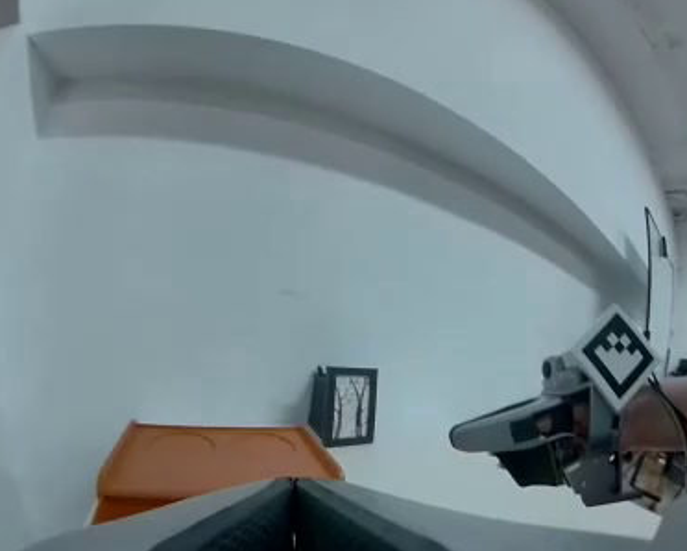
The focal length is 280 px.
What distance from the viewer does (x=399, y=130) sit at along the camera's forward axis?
754 millimetres

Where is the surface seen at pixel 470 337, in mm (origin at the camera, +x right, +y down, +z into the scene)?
(387, 173, 818)

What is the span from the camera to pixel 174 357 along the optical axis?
465mm

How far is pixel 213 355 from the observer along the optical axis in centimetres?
49.9

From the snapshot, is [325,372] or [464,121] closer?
[325,372]

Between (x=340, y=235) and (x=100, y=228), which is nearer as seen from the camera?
(x=100, y=228)

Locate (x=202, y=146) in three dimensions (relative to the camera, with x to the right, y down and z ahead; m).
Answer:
(-0.287, -0.289, 0.550)

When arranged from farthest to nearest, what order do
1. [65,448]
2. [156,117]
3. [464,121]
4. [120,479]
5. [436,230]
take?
[436,230]
[464,121]
[156,117]
[65,448]
[120,479]

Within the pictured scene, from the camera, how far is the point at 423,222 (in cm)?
78.5

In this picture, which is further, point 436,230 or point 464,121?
point 436,230

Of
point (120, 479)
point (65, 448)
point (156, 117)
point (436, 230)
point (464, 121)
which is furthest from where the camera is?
point (436, 230)

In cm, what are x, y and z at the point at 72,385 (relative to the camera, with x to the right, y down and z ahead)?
(-52.7, 18.8, 36.2)

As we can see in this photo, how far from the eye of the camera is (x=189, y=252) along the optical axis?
1.670 feet

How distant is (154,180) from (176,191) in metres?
0.053

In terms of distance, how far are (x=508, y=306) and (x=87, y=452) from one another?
1.260 m

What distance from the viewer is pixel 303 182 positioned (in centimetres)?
64.2

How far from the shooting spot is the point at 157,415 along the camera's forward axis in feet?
1.411

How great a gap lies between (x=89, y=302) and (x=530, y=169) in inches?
46.57

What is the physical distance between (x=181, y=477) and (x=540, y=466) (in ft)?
1.097

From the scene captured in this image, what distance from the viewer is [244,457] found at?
26.0 centimetres

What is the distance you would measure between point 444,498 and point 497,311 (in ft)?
2.104

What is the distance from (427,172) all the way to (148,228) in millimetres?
731

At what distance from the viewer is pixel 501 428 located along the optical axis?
20.0 cm
